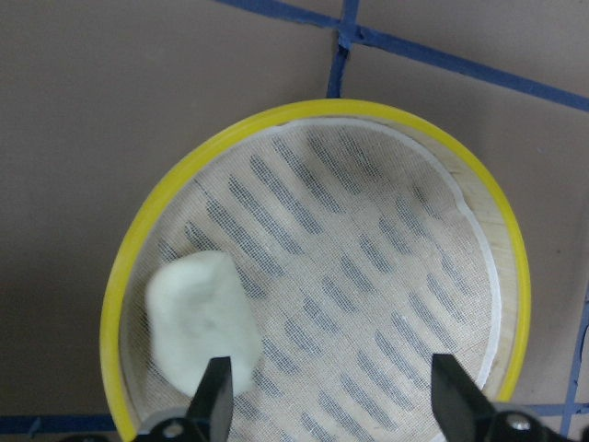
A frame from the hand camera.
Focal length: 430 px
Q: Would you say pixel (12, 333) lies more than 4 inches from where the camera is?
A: Yes.
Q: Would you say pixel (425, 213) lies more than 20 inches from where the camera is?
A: No.
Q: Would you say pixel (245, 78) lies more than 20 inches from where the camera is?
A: No.
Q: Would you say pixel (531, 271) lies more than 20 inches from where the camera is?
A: No.
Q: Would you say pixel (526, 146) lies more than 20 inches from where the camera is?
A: No.
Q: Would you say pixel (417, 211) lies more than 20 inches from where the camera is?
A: No.
